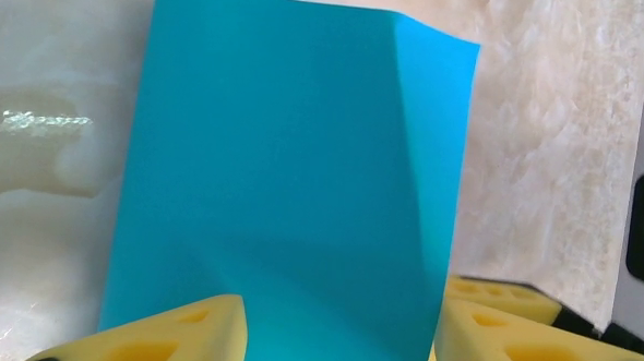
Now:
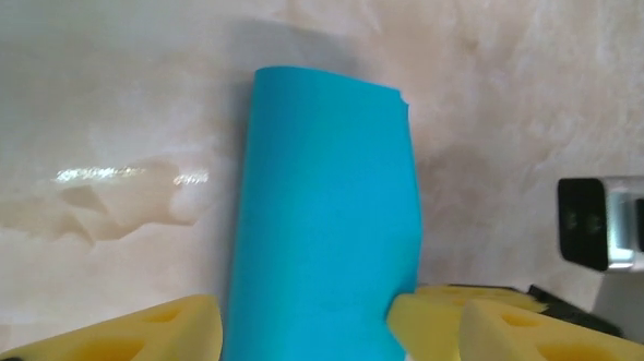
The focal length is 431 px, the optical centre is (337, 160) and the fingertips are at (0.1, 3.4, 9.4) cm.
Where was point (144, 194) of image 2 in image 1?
[17, 143]
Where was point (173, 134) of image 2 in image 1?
[69, 52]
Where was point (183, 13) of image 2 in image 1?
out of view
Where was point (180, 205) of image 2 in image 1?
[77, 165]
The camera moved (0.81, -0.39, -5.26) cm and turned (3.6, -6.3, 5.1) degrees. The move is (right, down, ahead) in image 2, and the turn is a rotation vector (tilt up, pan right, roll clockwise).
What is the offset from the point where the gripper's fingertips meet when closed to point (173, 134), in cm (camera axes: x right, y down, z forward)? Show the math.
Same point in image 1: (69, 52)
Lens distortion: small
With the camera's turn undone = (69, 52) rotated by (-3.6, 6.3, -5.1) degrees = (127, 106)
Disparity in x = 127 - 173 = -46 px
Pixels from centre = 127 - 337 = -210 px
Depth = (focal length × move right - pixels from centre × move ahead) / disparity = (431 × 0.81 - (-210) × (-5.26)) / (-46) = (349.11 - 1104.6) / (-46) = -755.49 / (-46) = 16.4 cm
Right of the camera = (x - centre x) × depth / focal length = (173 - 337) × 16.4 / 431 = -6.2 cm
Down from the camera = (y - centre y) × depth / focal length = (134 - 160) × 16.4 / 431 = -1.0 cm
From the fingertips = (right, down, depth) - fingertips = (-6.2, -1.0, 16.4) - (0.1, 3.4, 9.4) = (-6.3, -4.4, 7.0) cm
Would closing now pinch that exact spot? no
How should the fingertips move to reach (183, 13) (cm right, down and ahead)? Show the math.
Same point in image 1: out of view, so can't triangulate
Depth by eye ≈ 16.3 cm
Right of the camera = (x - centre x) × depth / focal length = (183 - 337) × 16.3 / 431 = -5.8 cm
Down from the camera = (y - centre y) × depth / focal length = (13 - 160) × 16.3 / 431 = -5.6 cm
From the fingertips = (right, down, depth) - fingertips = (-5.8, -5.6, 16.3) - (0.1, 3.4, 9.4) = (-5.9, -9.0, 6.9) cm
Would closing now pinch that exact spot? no
